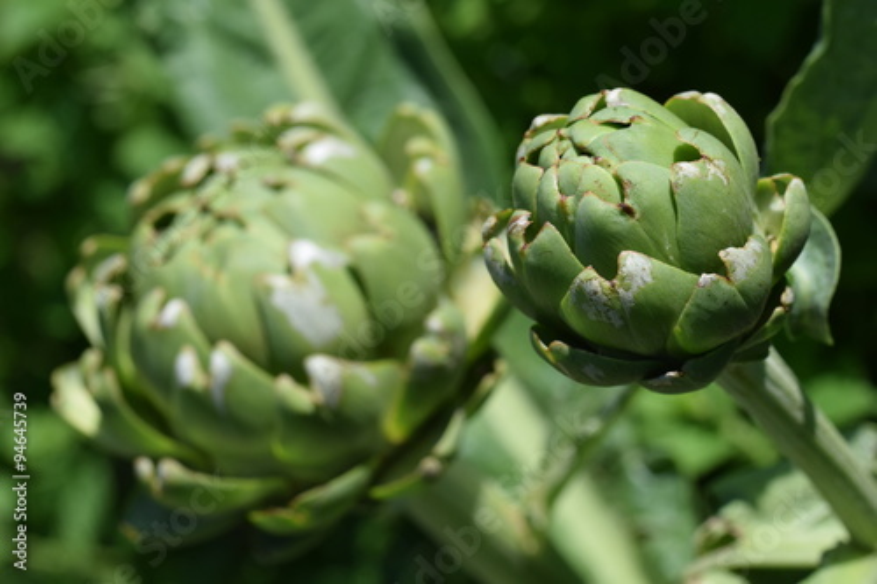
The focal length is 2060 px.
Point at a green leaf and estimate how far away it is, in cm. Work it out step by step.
Pixel: (814, 281)
Edge pixels: (807, 335), (823, 216)
Size in the image = sqrt((823 - 807)^2 + (335 - 216)^2) = 120 px
Real size: about 2.5 cm
Distance = focal length * real size / size in the image = 2060 * 2.5 / 120 = 42.9 cm
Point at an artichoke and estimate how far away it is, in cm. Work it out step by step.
Pixel: (281, 321)
Edge pixels: (137, 472), (449, 135)
Size in the image = sqrt((449 - 137)^2 + (472 - 135)^2) = 459 px
Real size: about 11.2 cm
Distance = focal length * real size / size in the image = 2060 * 11.2 / 459 = 50.3 cm
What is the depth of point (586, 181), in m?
0.39
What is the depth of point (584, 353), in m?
0.39
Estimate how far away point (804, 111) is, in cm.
45.4
